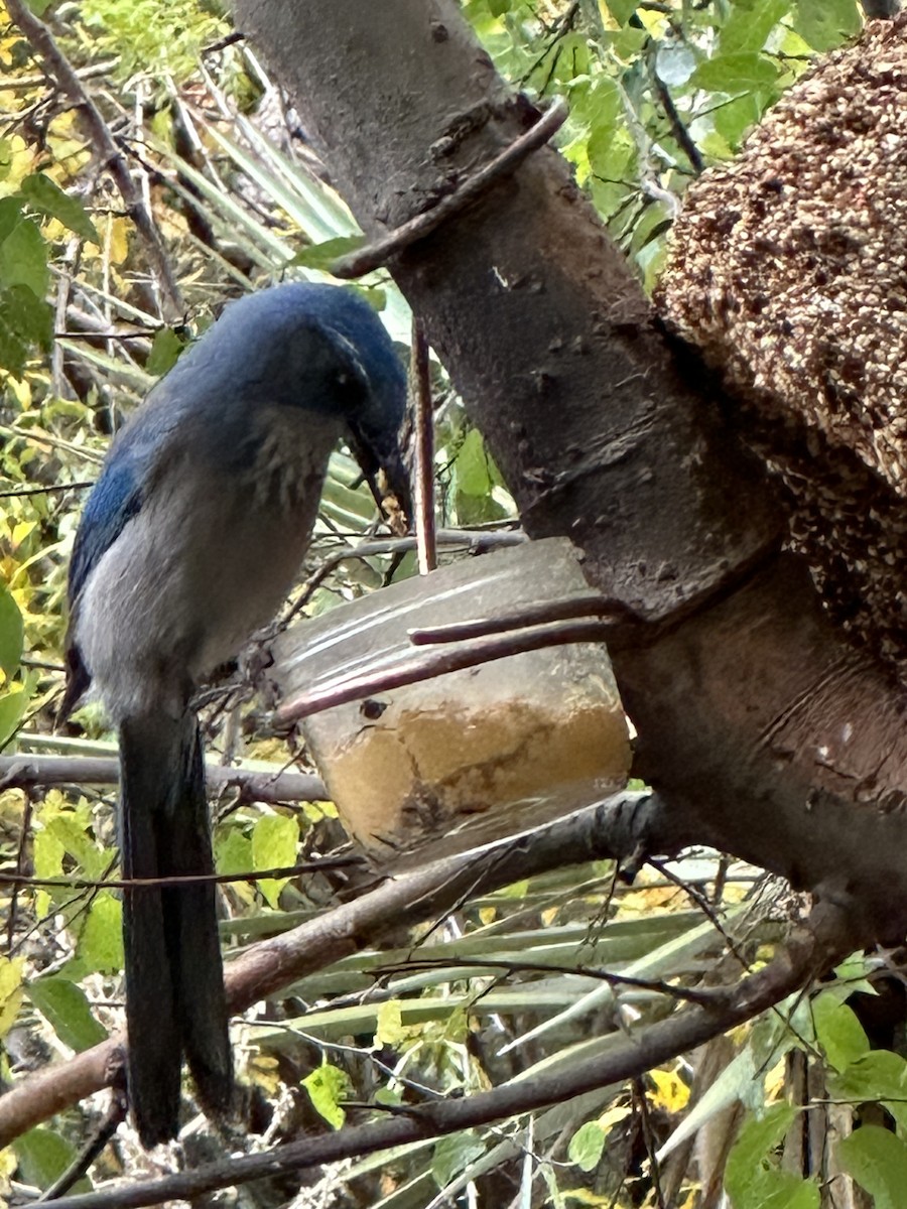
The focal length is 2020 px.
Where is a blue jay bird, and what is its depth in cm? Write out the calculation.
Position in the image: (193, 616)
Edge pixels: (139, 1135), (266, 289)
Size in the image = sqrt((266 - 139)^2 + (1135 - 289)^2) = 855 px
Physical size: about 25.5 cm
Depth = focal length * physical size / size in the image = 2020 * 25.5 / 855 = 60.2 cm
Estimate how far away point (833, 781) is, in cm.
40.8
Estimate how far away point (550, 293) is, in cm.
41.4
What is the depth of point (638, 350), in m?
0.413
